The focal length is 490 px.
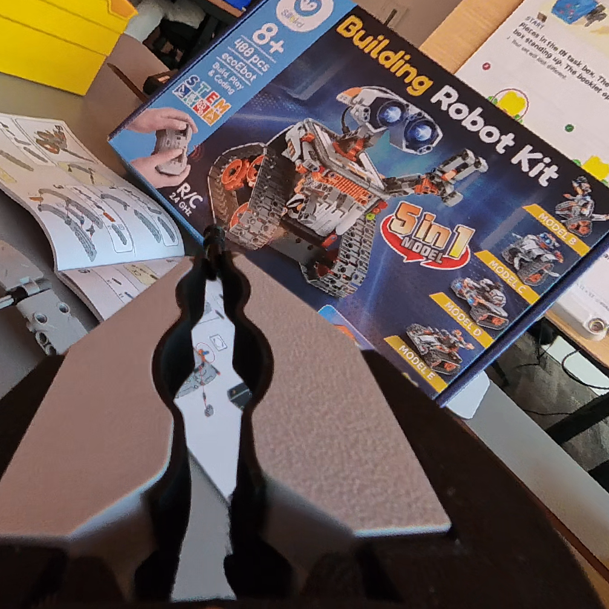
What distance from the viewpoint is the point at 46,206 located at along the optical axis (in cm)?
28.5

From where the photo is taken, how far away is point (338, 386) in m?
0.090

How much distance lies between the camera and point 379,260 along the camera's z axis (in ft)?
1.159

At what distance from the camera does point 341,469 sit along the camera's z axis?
0.075m

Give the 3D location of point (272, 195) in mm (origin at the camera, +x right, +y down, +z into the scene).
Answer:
(-26, -82, 364)

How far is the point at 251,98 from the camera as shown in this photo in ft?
1.256

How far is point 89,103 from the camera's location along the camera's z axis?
48.4cm

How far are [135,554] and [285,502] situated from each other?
0.080ft

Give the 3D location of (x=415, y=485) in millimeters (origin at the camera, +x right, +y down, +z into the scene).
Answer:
(15, 26, 74)

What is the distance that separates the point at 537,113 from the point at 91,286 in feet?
1.301

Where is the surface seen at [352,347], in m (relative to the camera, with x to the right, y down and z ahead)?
(0.009, 0.008, 0.100)

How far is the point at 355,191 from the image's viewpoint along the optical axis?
36.4 centimetres

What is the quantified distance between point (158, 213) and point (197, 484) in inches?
8.71

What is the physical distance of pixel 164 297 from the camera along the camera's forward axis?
0.354ft

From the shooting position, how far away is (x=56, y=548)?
0.192ft
